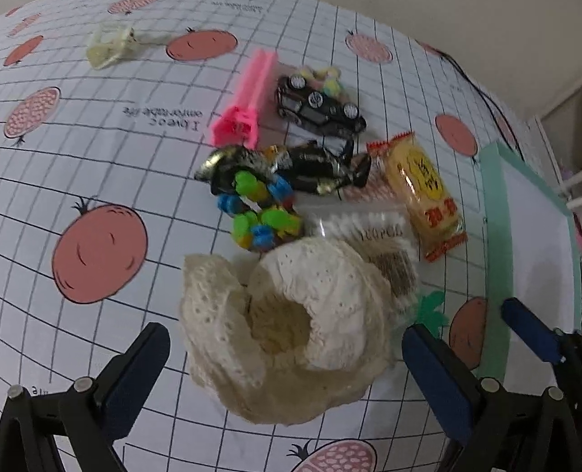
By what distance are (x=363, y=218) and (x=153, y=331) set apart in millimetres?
125

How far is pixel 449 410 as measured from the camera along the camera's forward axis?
0.062 meters

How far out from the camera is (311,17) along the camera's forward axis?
27.2cm

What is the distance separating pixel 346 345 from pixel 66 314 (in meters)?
0.160

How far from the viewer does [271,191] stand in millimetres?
140

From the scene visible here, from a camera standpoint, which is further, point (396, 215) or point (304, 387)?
point (396, 215)

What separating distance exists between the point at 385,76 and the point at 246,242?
0.826ft

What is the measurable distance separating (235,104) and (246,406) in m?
0.175

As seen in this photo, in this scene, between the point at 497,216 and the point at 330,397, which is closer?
the point at 330,397

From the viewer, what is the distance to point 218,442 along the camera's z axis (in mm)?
122

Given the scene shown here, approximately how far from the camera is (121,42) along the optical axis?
0.561 ft

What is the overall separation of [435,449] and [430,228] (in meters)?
0.177

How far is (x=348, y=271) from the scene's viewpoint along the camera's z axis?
0.368 feet

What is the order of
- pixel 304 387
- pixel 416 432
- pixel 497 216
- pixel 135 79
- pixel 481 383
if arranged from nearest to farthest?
pixel 481 383 < pixel 304 387 < pixel 416 432 < pixel 135 79 < pixel 497 216

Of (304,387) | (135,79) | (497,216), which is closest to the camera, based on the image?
(304,387)

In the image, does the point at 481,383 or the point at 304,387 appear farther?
the point at 304,387

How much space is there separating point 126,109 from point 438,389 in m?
0.253

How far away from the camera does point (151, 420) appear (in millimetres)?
116

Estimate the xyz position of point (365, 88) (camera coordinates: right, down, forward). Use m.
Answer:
(0.074, -0.147, 0.241)

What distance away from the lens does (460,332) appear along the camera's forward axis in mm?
182

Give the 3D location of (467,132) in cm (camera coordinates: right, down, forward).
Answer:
(21.4, -12.7, 27.0)

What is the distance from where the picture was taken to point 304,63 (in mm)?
232

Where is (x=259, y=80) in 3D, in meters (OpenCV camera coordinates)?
(-0.023, -0.116, 0.182)
